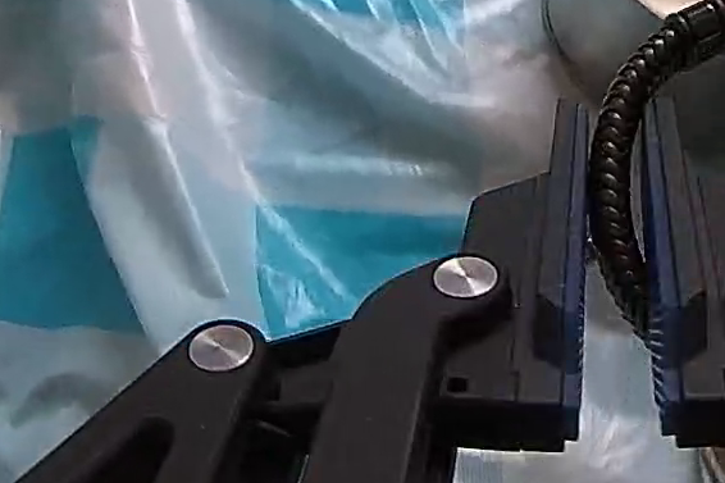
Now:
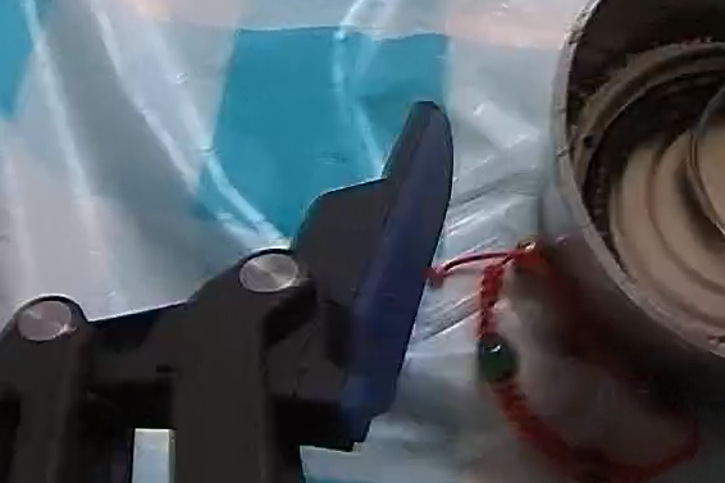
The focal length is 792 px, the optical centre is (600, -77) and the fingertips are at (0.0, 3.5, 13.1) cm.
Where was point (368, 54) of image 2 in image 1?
out of view
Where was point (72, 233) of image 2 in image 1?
[164, 24]
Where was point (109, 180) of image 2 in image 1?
out of view
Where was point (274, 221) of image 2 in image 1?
[338, 6]
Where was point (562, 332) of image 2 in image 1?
[565, 77]
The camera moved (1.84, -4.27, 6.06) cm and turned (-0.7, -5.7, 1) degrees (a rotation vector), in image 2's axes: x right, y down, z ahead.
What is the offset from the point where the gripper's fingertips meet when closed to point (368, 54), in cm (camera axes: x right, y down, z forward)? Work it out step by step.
In image 1: out of view, so can't triangulate
Depth ≈ 18.3 cm
Right of the camera ≈ -5.6 cm
Down from the camera ≈ 3.2 cm
Offset = (right, down, depth) − fingertips = (-5.6, 3.2, 18.3) − (0.0, 3.5, 13.1) = (-5.6, -0.3, 5.2) cm
Would closing now pinch that exact spot? no
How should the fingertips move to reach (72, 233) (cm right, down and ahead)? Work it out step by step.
In image 1: (164, 24)
Lens distortion: too large to triangulate
Depth ≈ 12.9 cm
Right of the camera ≈ -11.1 cm
Down from the camera ≈ 6.5 cm
Offset = (right, down, depth) − fingertips = (-11.1, 6.5, 12.9) − (0.0, 3.5, 13.1) = (-11.1, 3.0, -0.2) cm
Would closing now pinch that exact spot? no
